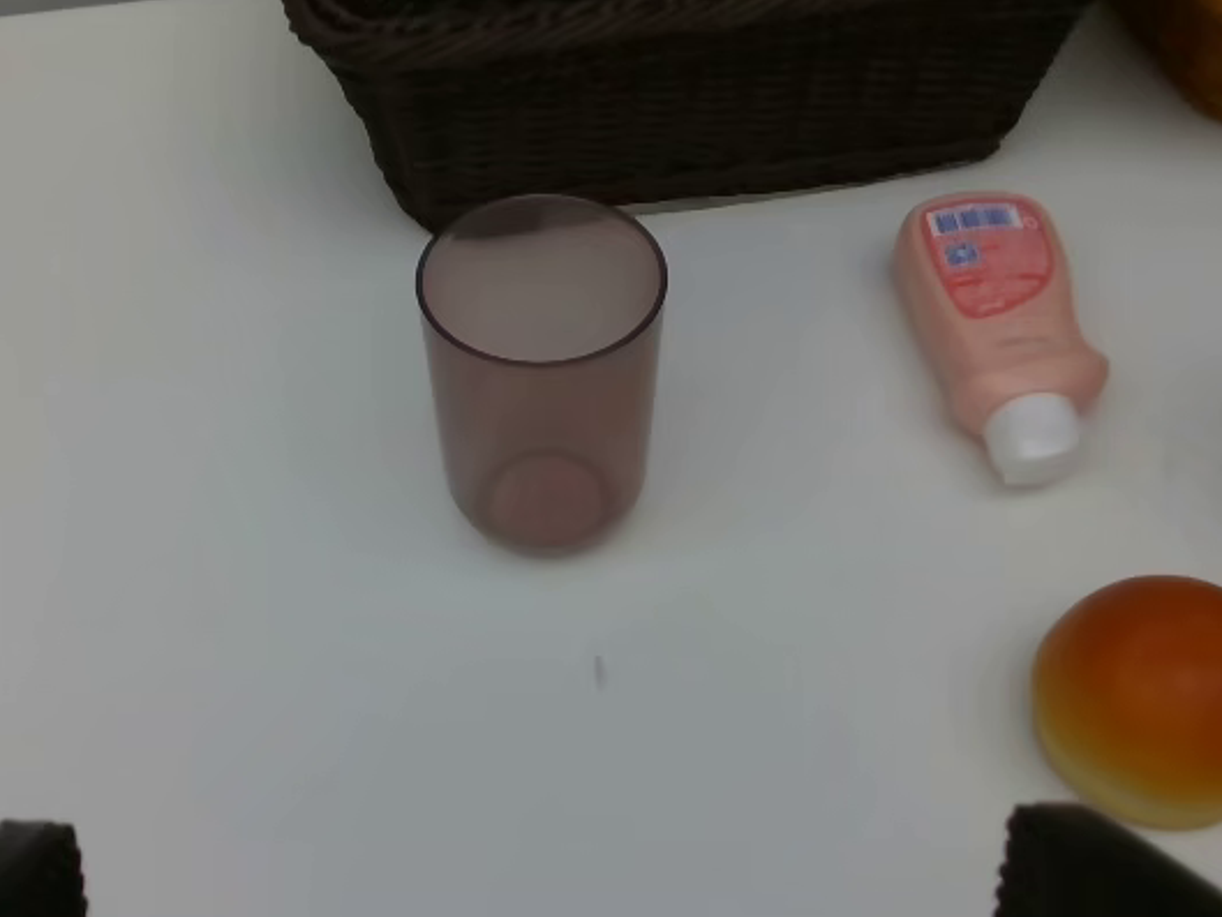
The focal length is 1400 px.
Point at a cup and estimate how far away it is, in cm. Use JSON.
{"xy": [539, 370], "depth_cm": 35.7}
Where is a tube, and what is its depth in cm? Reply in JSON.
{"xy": [996, 336], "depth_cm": 44.2}
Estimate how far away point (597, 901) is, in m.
0.37
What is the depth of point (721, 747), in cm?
39.4
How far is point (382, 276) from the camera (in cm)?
51.6
